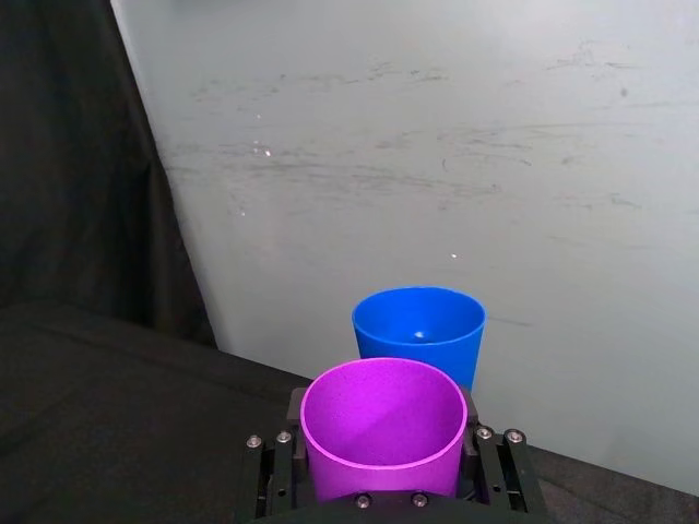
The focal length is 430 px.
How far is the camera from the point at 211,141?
0.782m

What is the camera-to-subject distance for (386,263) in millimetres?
683

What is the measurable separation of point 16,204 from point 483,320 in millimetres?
761

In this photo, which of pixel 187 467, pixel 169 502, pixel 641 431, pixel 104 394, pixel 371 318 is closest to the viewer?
pixel 371 318

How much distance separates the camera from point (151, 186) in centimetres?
85.0

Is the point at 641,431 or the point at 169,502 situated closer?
the point at 169,502

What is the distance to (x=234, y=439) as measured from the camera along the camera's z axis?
0.380 m

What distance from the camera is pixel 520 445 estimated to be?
0.134 meters

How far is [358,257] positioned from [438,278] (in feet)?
0.452

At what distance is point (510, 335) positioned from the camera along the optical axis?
618mm

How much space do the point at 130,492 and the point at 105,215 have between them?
0.586 meters

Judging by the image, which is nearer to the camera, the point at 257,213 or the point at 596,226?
the point at 596,226

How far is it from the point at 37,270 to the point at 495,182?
729mm

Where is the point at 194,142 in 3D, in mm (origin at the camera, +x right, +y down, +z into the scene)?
(-289, -226, 806)

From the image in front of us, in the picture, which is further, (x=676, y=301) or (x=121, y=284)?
(x=121, y=284)

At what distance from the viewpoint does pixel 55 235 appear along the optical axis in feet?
2.357

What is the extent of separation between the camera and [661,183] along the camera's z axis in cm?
45.3

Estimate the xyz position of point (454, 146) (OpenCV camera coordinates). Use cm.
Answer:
(13.7, -14.9, 55.4)

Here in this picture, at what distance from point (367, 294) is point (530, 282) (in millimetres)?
265

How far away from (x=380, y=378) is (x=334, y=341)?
26.41 inches

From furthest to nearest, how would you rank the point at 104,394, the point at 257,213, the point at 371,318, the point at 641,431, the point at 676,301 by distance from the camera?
the point at 257,213, the point at 641,431, the point at 676,301, the point at 104,394, the point at 371,318

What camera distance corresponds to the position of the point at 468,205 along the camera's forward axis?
0.575 metres

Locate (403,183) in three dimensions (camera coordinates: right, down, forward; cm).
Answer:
(7.8, -11.2, 61.3)
